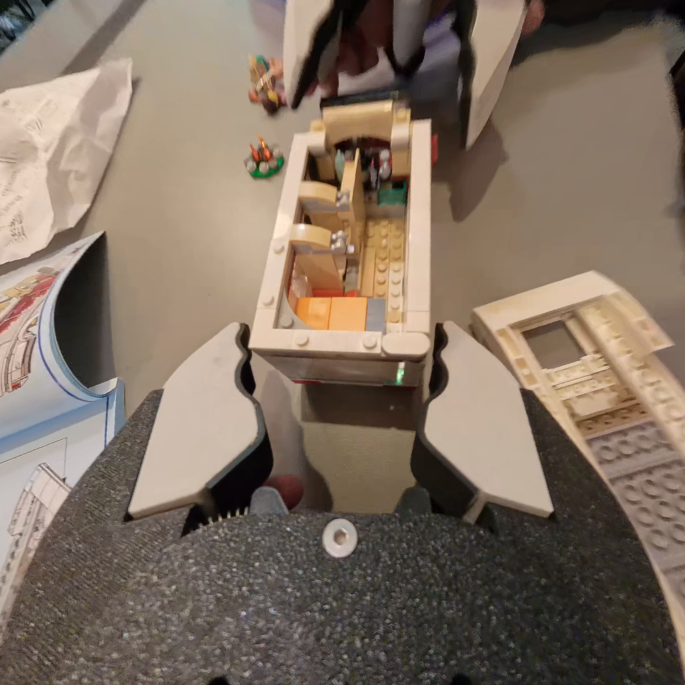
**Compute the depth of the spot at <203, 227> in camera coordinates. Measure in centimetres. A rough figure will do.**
22 centimetres.

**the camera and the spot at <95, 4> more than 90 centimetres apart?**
No.

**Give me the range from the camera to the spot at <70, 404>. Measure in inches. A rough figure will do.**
6 inches.

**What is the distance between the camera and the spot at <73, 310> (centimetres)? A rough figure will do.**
21 centimetres.

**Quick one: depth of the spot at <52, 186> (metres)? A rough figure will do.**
0.23 metres.

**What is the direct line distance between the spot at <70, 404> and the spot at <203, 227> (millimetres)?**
147 millimetres.

